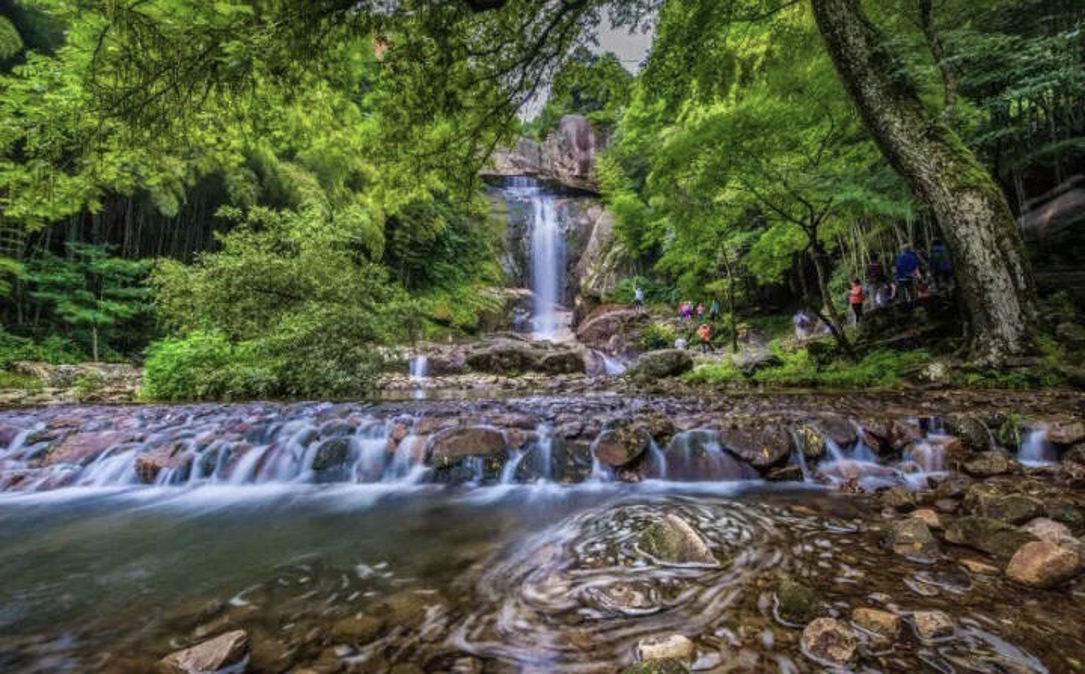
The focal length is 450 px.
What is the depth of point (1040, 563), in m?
1.688
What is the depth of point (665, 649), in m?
1.418
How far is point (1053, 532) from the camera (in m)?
2.020
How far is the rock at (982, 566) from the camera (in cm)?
182.2
